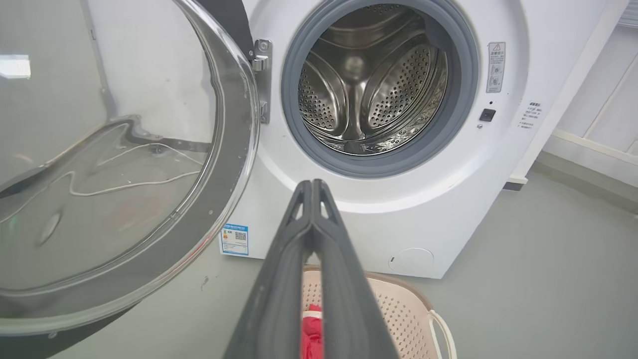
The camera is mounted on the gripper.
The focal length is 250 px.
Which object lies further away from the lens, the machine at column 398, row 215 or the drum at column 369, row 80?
the drum
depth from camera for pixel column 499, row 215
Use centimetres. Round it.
roughly 101 cm
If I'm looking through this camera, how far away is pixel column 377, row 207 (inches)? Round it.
roughly 22 in
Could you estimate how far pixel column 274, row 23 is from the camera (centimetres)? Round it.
roughly 39 cm
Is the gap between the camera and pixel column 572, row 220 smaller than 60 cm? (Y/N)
N
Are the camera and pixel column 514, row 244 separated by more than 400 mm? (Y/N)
Y
